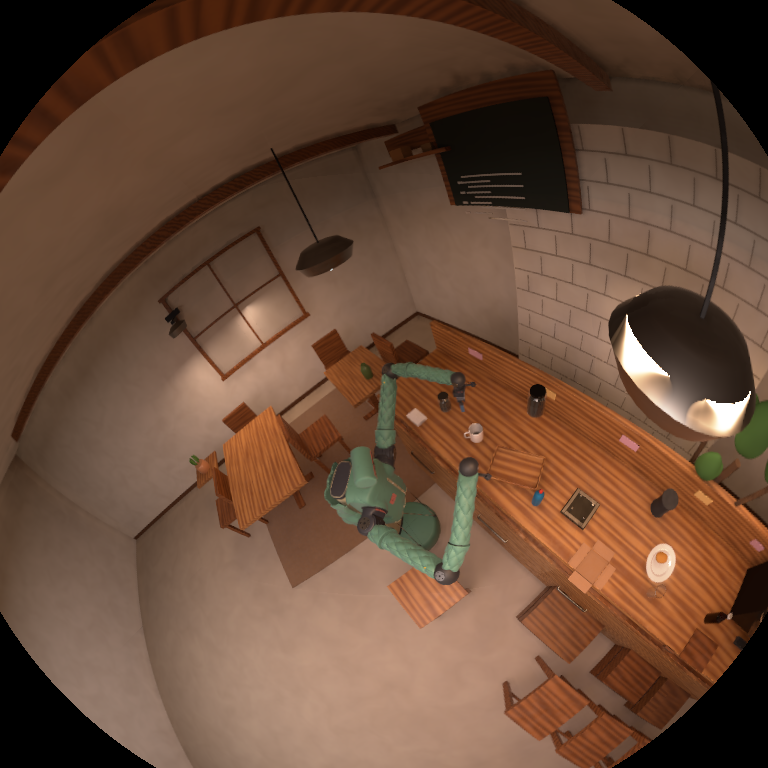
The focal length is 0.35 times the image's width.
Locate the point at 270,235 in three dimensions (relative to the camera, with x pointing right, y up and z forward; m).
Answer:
(-1.485, 1.943, 2.936)

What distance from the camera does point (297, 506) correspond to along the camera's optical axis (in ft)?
9.74

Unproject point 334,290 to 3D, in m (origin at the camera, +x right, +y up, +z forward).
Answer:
(-0.744, 1.404, 3.832)

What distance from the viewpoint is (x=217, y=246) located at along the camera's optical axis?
2.62 m

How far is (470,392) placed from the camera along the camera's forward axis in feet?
6.30

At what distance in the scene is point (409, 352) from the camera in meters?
3.45

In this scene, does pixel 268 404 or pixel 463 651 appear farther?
pixel 268 404

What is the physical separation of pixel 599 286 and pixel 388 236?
3323 mm

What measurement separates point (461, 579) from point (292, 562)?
1.83m

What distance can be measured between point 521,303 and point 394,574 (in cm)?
279.2

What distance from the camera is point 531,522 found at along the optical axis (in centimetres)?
116.3

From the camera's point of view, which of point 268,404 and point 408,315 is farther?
point 408,315

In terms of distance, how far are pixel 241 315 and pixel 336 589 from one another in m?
3.45

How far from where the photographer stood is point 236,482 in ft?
8.22

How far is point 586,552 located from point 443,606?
0.95 m

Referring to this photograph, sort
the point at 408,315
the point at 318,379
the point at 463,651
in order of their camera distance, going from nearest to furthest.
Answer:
the point at 463,651, the point at 318,379, the point at 408,315

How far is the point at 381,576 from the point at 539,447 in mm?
1886

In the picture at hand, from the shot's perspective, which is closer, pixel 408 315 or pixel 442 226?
pixel 442 226

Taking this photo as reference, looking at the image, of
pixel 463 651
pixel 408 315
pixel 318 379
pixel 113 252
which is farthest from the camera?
pixel 408 315

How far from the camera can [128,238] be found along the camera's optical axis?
1.06 m

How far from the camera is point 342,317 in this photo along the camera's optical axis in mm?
4120

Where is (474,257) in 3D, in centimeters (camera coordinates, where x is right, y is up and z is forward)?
(107.7, 150.5, 283.7)

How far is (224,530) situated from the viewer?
3.00m
